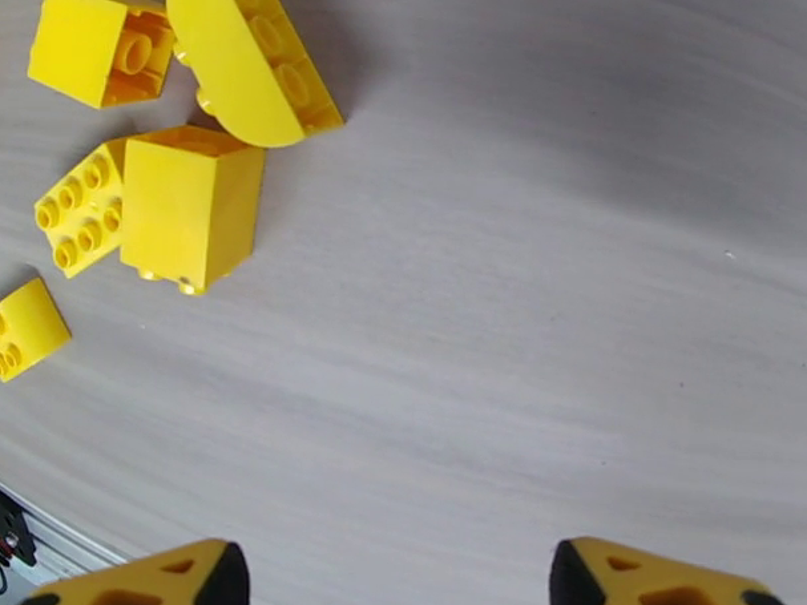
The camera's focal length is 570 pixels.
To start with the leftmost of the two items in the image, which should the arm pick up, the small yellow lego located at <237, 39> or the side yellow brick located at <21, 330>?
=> The side yellow brick
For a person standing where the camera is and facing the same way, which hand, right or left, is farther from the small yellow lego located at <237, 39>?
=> Right
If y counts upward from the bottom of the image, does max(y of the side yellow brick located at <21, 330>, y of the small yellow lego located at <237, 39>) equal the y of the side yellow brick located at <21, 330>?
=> No
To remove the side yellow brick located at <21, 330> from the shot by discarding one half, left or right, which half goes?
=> Left
